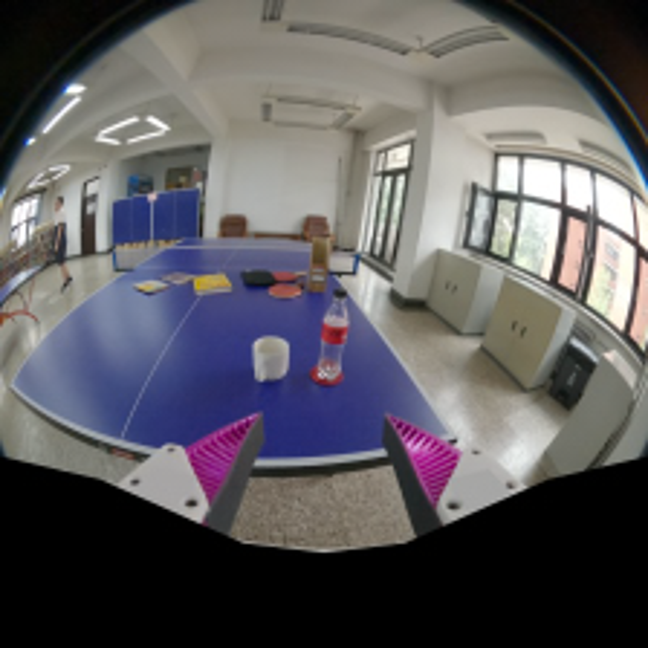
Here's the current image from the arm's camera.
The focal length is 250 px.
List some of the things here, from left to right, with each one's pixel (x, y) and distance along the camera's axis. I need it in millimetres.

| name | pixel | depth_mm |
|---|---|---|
| blue folding partition | [175, 212] | 5364 |
| yellow book | [206, 284] | 1194 |
| brown armchair | [232, 224] | 5693 |
| black pouch | [253, 279] | 1337 |
| white mug | [270, 354] | 674 |
| red round coaster | [290, 290] | 1254 |
| brown armchair | [316, 227] | 6197 |
| cardboard box | [319, 258] | 1261 |
| plastic bottle | [337, 322] | 592 |
| beige metal cabinet | [464, 290] | 2769 |
| beige metal cabinet | [527, 328] | 1890 |

